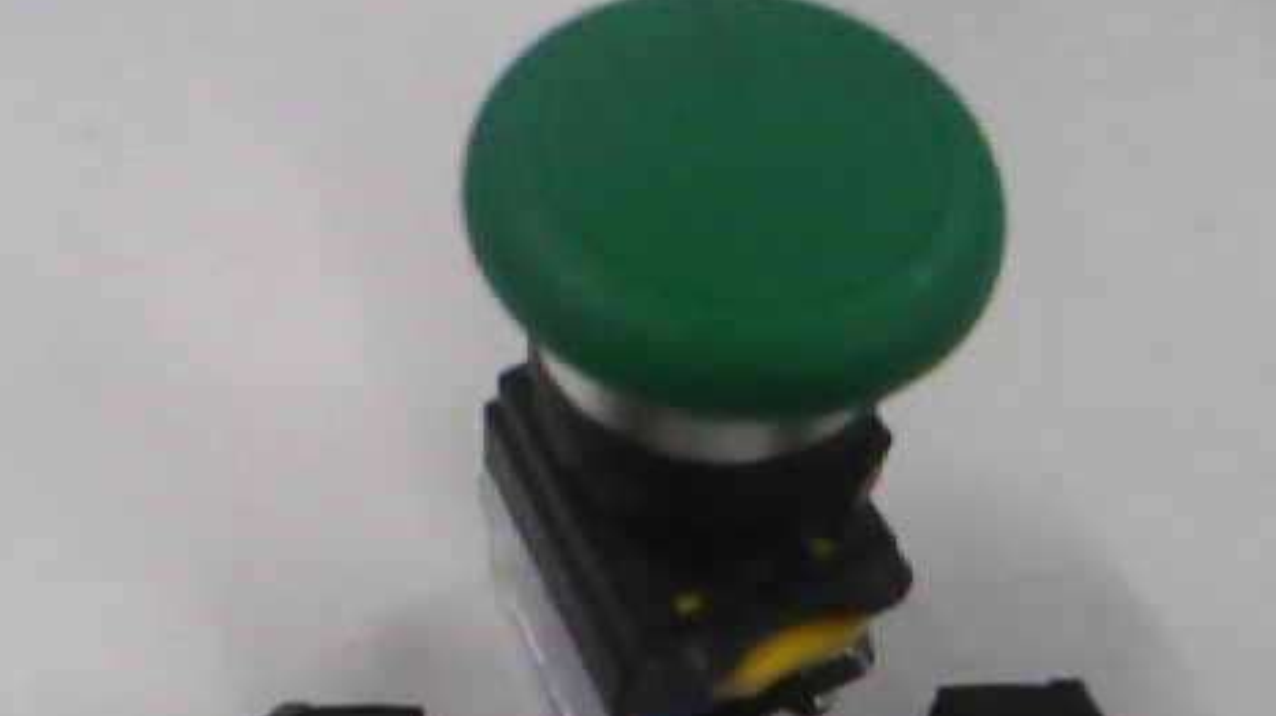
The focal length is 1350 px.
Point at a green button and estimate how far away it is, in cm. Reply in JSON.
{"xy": [733, 206], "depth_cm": 9.1}
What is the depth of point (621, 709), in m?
0.113
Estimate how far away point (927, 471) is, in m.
0.171
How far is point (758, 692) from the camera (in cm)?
13.0
